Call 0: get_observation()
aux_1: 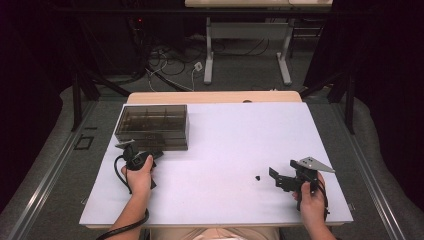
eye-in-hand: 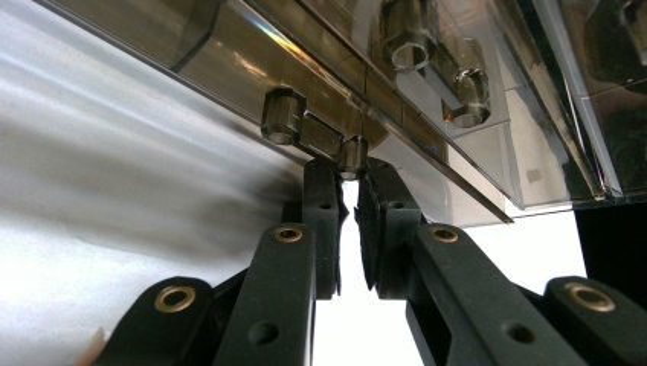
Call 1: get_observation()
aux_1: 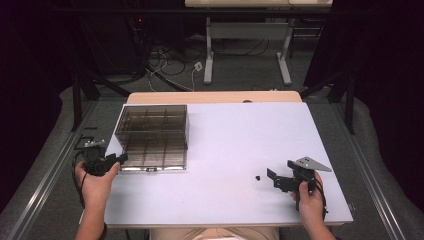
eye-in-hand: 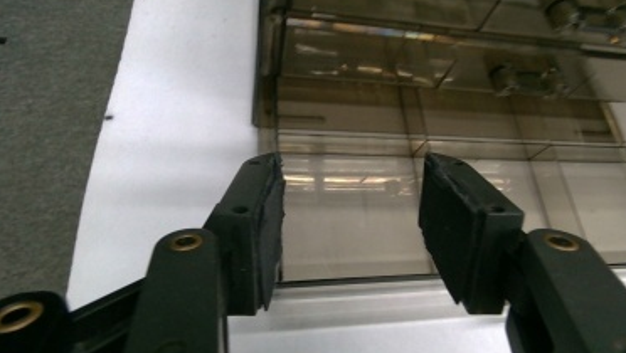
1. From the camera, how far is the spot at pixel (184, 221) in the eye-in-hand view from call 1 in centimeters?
approximately 16.0 cm
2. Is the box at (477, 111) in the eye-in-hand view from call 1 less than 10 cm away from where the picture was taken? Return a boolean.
false
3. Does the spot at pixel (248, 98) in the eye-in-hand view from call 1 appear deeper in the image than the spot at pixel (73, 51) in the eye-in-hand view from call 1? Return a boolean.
false
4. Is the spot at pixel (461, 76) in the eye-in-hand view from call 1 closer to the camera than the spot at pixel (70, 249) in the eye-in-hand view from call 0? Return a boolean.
false
